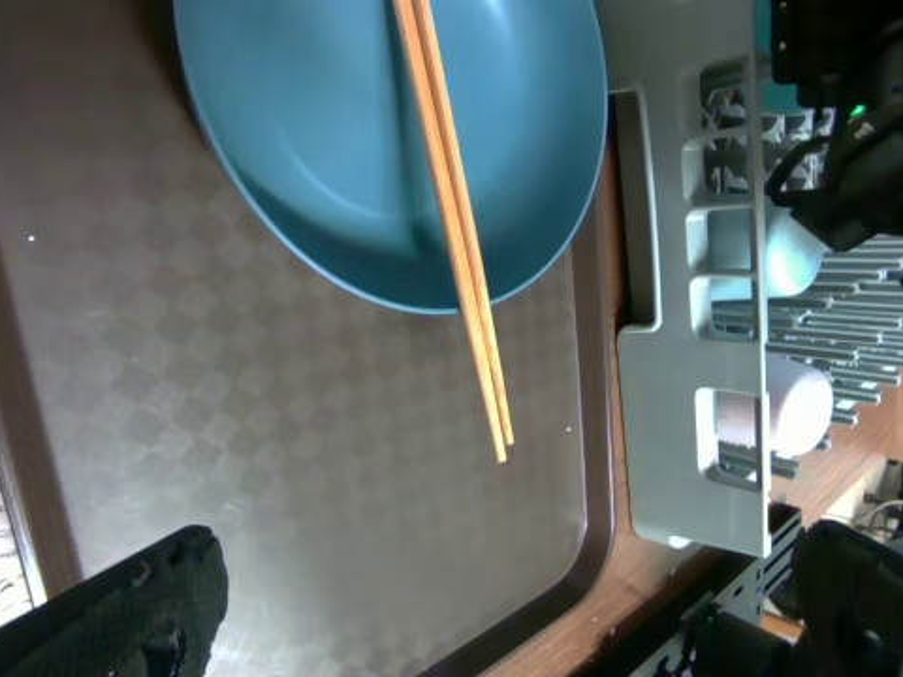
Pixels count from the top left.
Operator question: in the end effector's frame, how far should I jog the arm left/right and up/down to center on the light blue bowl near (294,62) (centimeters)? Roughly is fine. left: 9 centimeters, then up: 6 centimeters
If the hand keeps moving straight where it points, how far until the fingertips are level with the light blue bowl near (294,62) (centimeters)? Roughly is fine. ~21 centimeters
